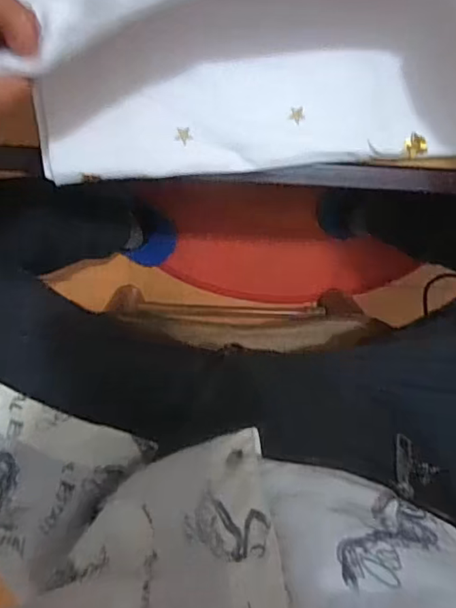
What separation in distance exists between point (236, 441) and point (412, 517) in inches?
4.03

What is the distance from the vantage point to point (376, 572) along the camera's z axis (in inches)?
10.12

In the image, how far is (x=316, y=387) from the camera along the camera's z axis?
0.45 metres

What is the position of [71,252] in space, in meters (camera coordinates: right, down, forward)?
(-0.182, -0.068, 0.634)

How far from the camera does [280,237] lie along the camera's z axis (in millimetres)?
829

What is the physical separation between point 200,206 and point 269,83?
1.304 ft

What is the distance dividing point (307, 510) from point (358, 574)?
3.8cm

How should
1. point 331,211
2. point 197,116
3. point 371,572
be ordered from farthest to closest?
point 331,211
point 197,116
point 371,572

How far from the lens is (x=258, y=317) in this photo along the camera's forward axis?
80.5 centimetres

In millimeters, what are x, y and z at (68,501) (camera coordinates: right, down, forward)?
(-111, 130, 420)

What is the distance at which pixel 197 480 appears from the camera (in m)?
0.34

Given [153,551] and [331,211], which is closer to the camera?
[153,551]

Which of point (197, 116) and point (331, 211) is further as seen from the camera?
point (331, 211)

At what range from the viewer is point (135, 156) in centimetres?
41.8

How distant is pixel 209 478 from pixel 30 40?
0.26 metres

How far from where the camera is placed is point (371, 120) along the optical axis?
1.367 ft

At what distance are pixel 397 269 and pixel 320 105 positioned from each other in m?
0.43

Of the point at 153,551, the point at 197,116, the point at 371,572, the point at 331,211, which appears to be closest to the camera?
the point at 371,572

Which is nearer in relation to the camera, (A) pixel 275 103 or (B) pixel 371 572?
(B) pixel 371 572

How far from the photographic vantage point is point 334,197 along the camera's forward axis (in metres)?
0.78

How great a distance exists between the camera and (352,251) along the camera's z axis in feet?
2.65

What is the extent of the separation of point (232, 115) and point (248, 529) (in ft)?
0.95

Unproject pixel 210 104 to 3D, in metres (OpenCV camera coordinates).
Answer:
(-0.014, -0.165, 0.414)
